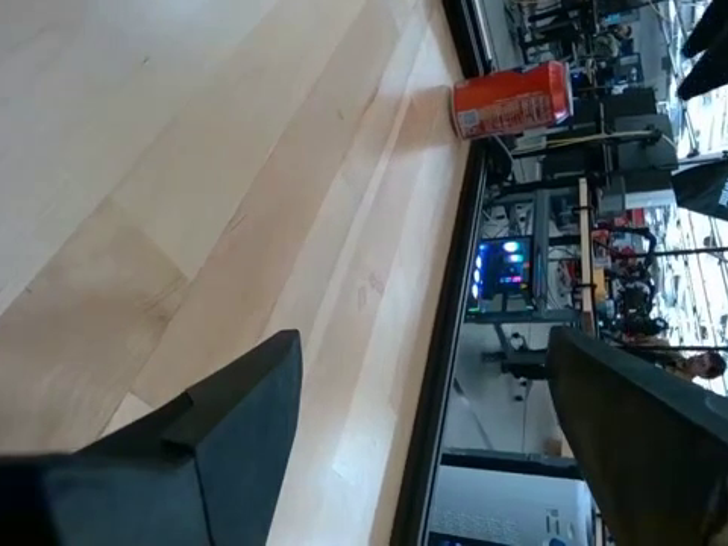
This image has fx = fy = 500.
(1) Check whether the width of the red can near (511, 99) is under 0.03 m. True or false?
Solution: false
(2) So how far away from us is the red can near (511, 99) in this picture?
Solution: 50.8 cm
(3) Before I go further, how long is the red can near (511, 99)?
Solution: 12.1 cm
